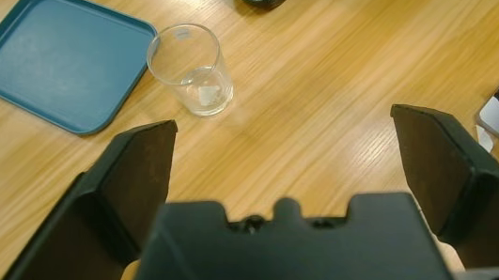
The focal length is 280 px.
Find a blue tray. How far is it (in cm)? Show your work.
Location: (64, 57)
Edge pixels: (34, 113), (89, 2)
Size in pixels = √((89 - 34)² + (113 - 2)²) = 124 px
True size ≈ 17.3 cm
Depth = focal length · true size / size in pixels = 280 · 17.3 / 124 = 39.1 cm
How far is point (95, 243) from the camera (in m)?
0.07
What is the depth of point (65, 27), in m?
0.39
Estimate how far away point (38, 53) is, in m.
0.38
